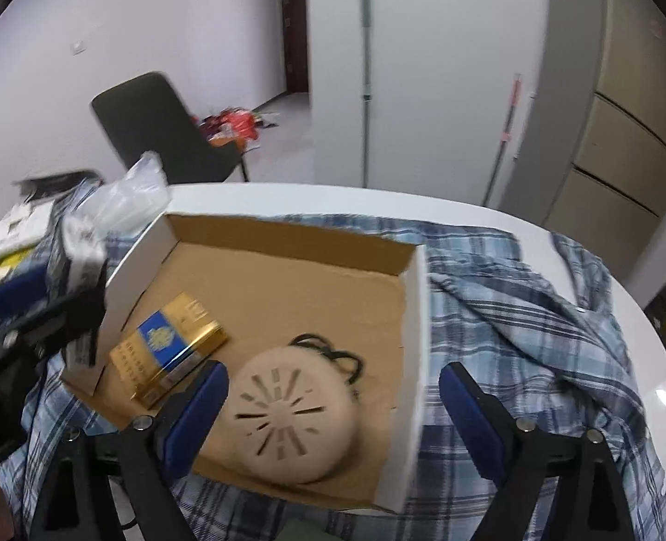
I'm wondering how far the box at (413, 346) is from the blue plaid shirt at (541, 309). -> Close to 11.8 centimetres.
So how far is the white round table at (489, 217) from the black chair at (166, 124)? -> They're about 88.9 centimetres apart.
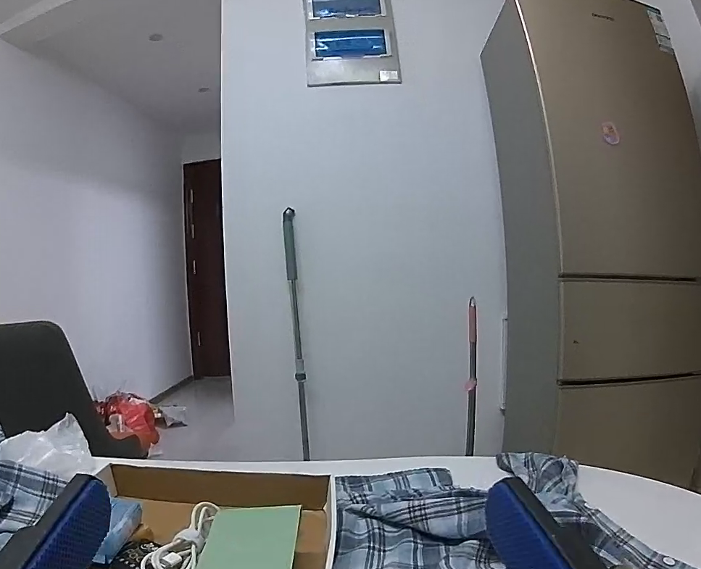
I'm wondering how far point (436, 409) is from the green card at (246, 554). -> Close to 126.7 centimetres.
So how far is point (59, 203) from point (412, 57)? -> They're about 211.3 centimetres apart.
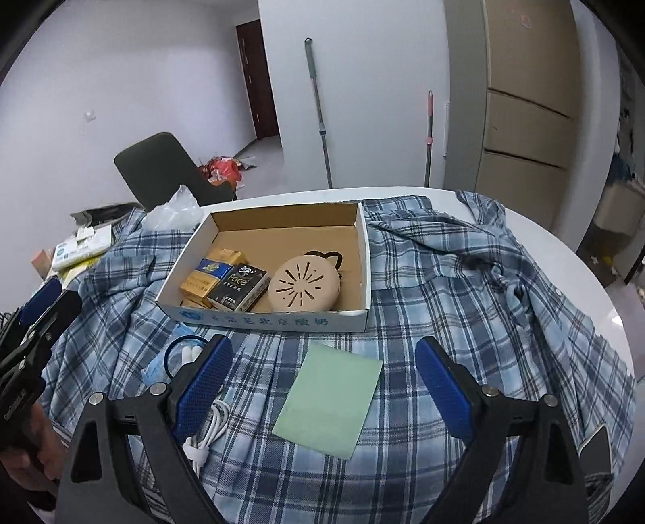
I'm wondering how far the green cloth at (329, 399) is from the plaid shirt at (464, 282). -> Close to 21.0 centimetres.
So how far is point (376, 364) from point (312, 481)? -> They're about 11.9 centimetres apart.
